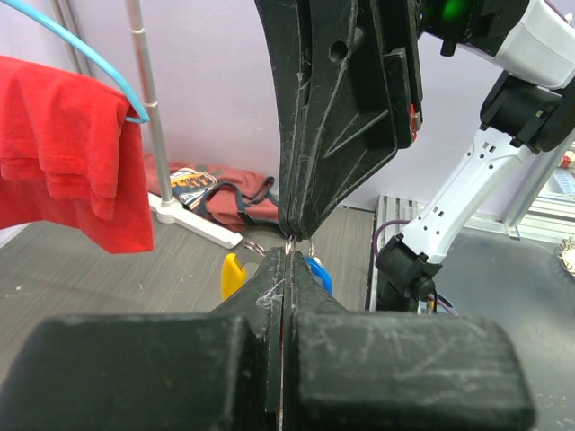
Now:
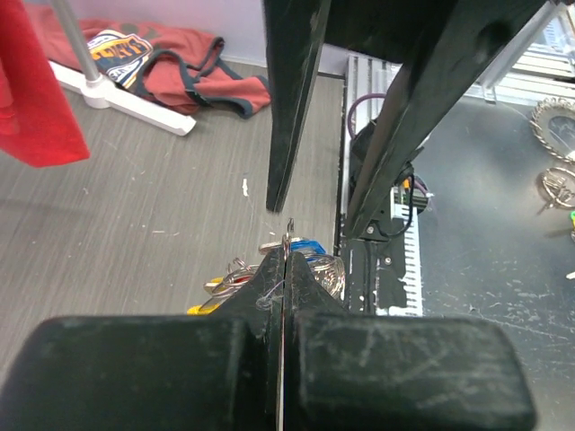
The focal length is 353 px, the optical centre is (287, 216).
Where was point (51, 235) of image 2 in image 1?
hidden
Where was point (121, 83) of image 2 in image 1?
[188, 205]
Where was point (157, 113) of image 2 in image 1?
[212, 229]
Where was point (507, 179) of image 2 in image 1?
[540, 308]
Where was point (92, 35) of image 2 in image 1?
[173, 171]
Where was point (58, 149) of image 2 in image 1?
[132, 240]
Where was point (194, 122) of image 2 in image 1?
[241, 238]
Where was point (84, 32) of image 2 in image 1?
[168, 169]
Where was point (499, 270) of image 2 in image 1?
[546, 405]
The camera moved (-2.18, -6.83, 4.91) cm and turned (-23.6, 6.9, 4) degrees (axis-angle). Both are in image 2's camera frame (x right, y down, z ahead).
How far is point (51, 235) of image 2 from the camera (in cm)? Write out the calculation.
In image 1: hidden, so can't triangulate
Depth ≈ 50.5 cm
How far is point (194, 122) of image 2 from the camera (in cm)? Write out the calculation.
In image 1: (241, 238)
Lens distortion: small
Without the rotation = (241, 238) rotated by (23.6, -6.9, -4) degrees = (188, 91)
Parallax in y = 91 − 122 = -31 px
Pixels from centre = 91 − 216 = -125 px
Depth = (focal length × move down − pixels from centre × move ahead) ÷ parallax = (353 × (-6.83) − (-125) × 4.91) ÷ (-31) = (-2410.99 − (-613.75)) ÷ (-31) = -1797.24 ÷ (-31) = 58.0 cm
